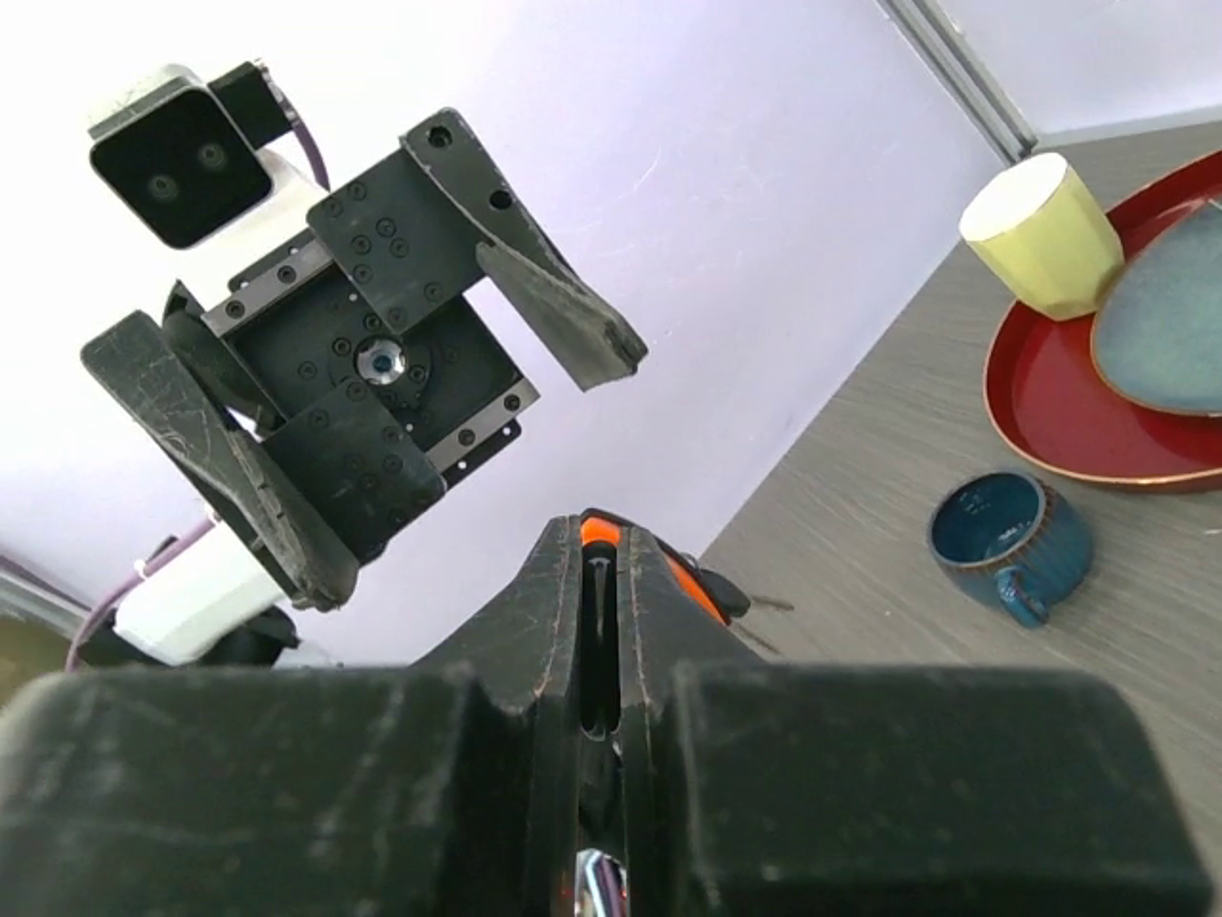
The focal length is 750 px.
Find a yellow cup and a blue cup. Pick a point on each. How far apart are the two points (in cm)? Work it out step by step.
Yellow cup: at (1033, 224), depth ≈ 52.7 cm
Blue cup: at (1007, 520), depth ≈ 50.4 cm
Gap across the image ≈ 21.1 cm
Depth gap = 52.7 − 50.4 = 2.3 cm
Distance = √(gap across the image² + depth gap²) = √(21.1² + 2.3²) = 21.2 cm
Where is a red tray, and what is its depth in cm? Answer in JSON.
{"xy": [1054, 411], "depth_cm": 55.3}
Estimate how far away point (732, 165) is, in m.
0.786
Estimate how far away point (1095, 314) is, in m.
0.580
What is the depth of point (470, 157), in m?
0.235
